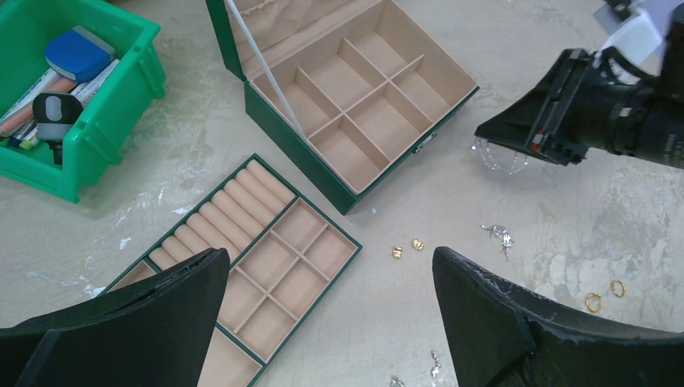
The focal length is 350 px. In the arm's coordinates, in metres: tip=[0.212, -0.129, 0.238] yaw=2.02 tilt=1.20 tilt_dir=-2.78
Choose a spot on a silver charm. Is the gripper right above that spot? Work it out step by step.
Silver charm: pixel (497, 230)
Where the gripper would land: (291, 297)
Gap right in the picture ≈ 0.256 m
Gap up in the picture ≈ 0.086 m
Picture right, in the arm's axes = (cos(yaw), sin(yaw)) = (cos(2.02), sin(2.02)) = (-0.434, 0.901)
Picture up, in the arm's axes = (-sin(yaw), cos(yaw)) = (-0.901, -0.434)
Move = gap right × picture right + gap up × picture up = 0.256 × (-0.434, 0.901) + 0.086 × (-0.901, -0.434) = (-0.189, 0.193) m
Target = tip + move = (0.212, -0.129) + (-0.189, 0.193) = (0.023, 0.064) m
Distance to move = √((-0.189)² + 0.193²) = 0.270 m
Lined up (within 0.02 m)? 0.270 ≥ 0.02, so no
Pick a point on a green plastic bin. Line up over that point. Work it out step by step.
Green plastic bin: pixel (34, 19)
Where the gripper would land: (291, 297)
Gap right in the picture ≈ -0.262 m
Gap up in the picture ≈ 0.246 m
Picture right, in the arm's axes = (cos(yaw), sin(yaw)) = (cos(2.02), sin(2.02)) = (-0.434, 0.901)
Picture up, in the arm's axes = (-sin(yaw), cos(yaw)) = (-0.901, -0.434)
Move = gap right × picture right + gap up × picture up = -0.262 × (-0.434, 0.901) + 0.246 × (-0.901, -0.434) = (-0.108, -0.343) m
Target = tip + move = (0.212, -0.129) + (-0.108, -0.343) = (0.104, -0.472) m
Distance to move = √((-0.108)² + (-0.343)²) = 0.360 m
Lined up before moving (within 0.02 m)? 0.360 ≥ 0.02, so no
